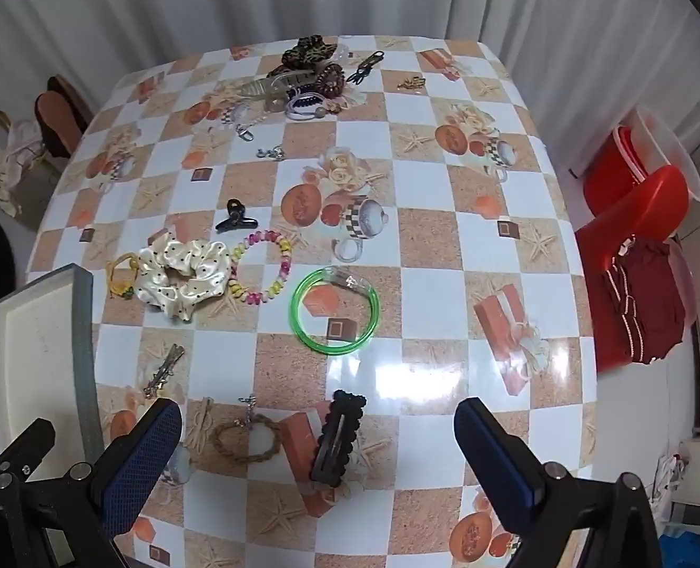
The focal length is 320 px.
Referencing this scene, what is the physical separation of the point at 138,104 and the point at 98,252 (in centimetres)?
30.0

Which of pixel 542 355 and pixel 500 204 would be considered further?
pixel 500 204

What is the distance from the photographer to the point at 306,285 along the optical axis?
11.57 inches

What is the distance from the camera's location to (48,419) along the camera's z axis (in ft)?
0.754

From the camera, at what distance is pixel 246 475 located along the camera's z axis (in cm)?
23.5

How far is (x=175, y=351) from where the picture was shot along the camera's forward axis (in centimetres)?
27.1

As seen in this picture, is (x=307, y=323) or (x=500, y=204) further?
(x=500, y=204)

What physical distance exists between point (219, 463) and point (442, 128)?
0.446m

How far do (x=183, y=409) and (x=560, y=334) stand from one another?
1.220 ft

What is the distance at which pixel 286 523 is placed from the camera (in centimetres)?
22.0

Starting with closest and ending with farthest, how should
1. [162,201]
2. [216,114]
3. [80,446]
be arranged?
[80,446], [162,201], [216,114]

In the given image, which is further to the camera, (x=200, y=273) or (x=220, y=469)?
(x=200, y=273)

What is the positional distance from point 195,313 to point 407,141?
0.305m

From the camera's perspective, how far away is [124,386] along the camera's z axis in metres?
0.258

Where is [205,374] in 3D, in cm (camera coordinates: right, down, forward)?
(-13.1, 8.2, 26.6)

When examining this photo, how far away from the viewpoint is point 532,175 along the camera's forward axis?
0.336 meters

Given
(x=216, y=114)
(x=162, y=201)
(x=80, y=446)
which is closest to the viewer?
(x=80, y=446)

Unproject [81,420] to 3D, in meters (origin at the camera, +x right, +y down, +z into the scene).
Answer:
(-0.269, 0.135, 0.221)

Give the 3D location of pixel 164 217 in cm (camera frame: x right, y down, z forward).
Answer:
(-21.1, -8.1, 32.4)

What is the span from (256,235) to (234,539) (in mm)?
296

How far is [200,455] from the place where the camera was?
0.785 feet

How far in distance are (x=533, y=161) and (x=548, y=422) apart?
303 millimetres

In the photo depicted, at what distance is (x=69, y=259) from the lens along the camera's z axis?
30.6 cm
